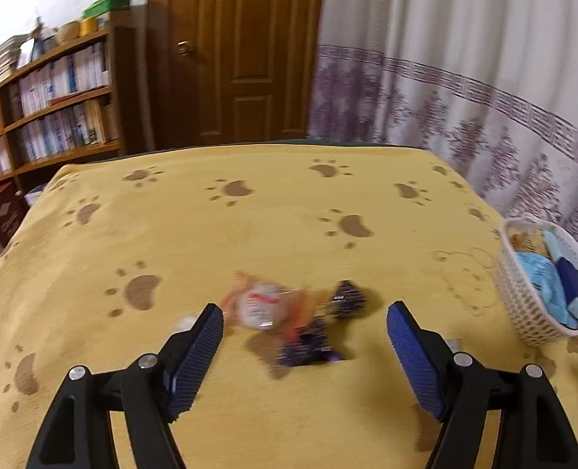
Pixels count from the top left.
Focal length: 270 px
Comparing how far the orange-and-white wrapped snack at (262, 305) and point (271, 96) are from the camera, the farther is point (271, 96).
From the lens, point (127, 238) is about 27.8 centimetres away.
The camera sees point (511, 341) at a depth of 19.3 centimetres.
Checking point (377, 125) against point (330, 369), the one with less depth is point (330, 369).
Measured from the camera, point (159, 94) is 106.2 centimetres away.
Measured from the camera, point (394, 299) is 24.1 centimetres away.
